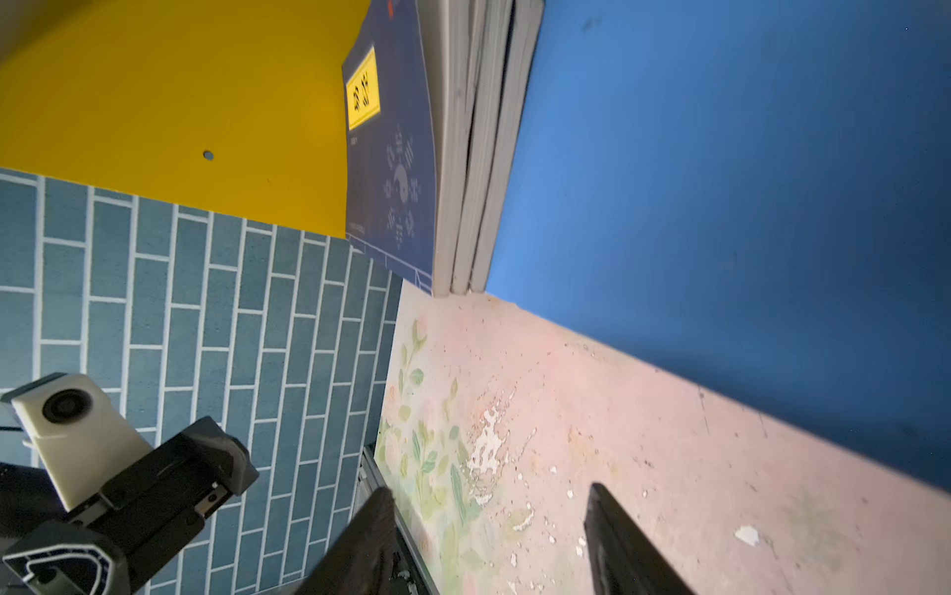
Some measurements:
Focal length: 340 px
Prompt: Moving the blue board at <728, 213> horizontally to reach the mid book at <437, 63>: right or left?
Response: left

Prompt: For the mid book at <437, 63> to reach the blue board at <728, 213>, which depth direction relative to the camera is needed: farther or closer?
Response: closer

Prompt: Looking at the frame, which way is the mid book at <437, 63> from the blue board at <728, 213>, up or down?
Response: up

